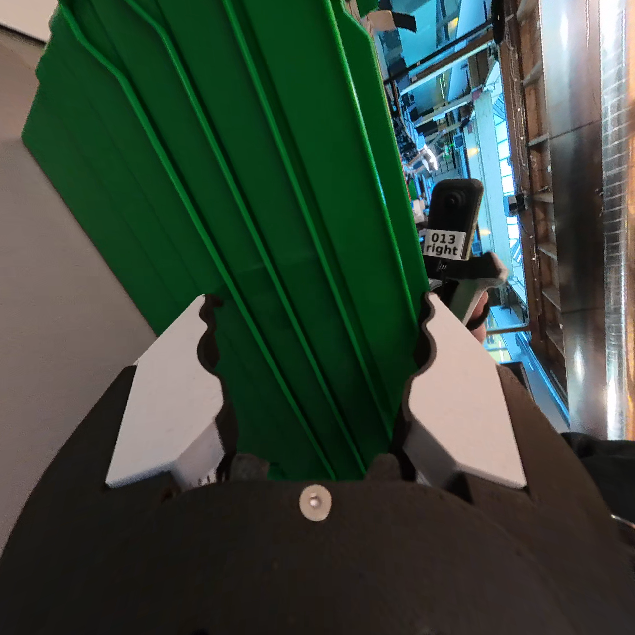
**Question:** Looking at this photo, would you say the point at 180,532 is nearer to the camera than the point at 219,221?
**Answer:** Yes

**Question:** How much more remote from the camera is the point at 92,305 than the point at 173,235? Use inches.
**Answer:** 0.9 in

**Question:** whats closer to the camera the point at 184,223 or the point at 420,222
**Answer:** The point at 184,223

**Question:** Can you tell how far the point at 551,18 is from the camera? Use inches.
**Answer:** 111.1 in

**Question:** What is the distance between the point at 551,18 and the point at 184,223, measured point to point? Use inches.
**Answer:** 190.5 in

